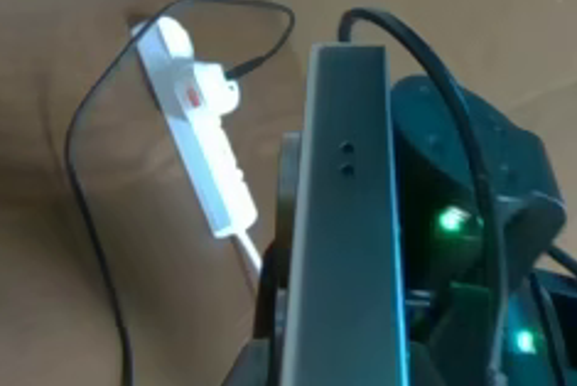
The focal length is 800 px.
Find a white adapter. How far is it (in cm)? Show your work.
Position in the image: (195, 92)
Edges: (166, 18), (252, 225)
Apparent size = √((252 - 166)² + (225 - 18)²) = 224 px
Actual size ≈ 20.5 cm
Depth = focal length · actual size / apparent size = 800 · 20.5 / 224 = 73.2 cm
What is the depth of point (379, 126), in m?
0.104
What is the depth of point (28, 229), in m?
0.497
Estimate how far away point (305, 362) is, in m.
0.073
